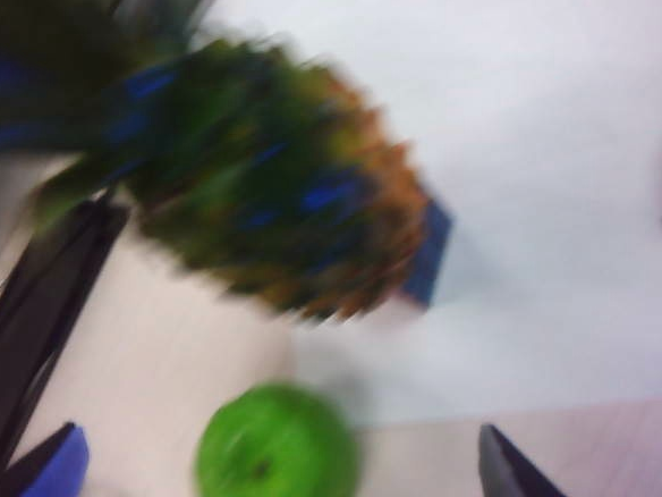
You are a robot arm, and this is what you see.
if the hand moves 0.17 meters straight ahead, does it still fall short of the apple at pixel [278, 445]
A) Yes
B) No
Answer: B) No
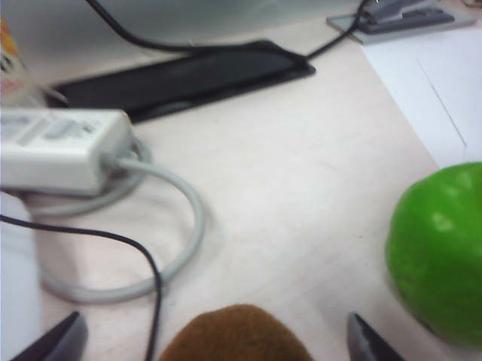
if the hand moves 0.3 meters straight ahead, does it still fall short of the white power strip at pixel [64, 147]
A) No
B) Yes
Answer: A) No
